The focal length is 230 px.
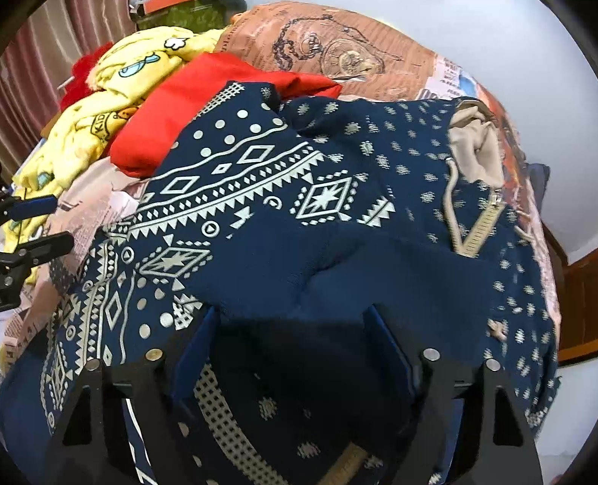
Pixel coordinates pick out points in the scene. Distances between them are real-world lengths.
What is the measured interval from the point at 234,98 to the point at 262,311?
157 millimetres

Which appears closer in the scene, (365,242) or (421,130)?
(365,242)

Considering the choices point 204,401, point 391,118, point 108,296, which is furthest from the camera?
point 391,118

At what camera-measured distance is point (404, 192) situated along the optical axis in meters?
0.16

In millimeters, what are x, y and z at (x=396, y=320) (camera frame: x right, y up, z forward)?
(42, -33, 90)

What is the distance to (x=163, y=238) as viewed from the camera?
13.4 cm

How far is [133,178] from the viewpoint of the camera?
0.757 feet

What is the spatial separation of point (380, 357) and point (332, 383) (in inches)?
1.06

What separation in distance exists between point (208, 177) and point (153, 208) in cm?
4.5

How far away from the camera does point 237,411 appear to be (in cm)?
8.9

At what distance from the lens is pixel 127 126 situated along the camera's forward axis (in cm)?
20.9

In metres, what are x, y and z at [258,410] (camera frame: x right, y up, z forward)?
(-0.019, -0.083, 0.092)

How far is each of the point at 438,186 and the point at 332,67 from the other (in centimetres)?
34.2

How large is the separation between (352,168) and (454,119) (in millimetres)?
202

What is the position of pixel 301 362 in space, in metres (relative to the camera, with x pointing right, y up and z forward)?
(0.002, -0.057, 0.101)

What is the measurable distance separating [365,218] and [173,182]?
0.450 ft

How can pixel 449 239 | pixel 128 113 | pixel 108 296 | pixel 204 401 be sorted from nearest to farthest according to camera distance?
pixel 204 401
pixel 108 296
pixel 449 239
pixel 128 113

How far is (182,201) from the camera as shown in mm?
143

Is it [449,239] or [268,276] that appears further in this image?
[449,239]

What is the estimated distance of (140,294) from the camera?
0.390 ft

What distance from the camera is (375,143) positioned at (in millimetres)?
160

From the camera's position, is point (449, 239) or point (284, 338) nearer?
point (284, 338)

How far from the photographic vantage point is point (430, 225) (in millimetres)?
153
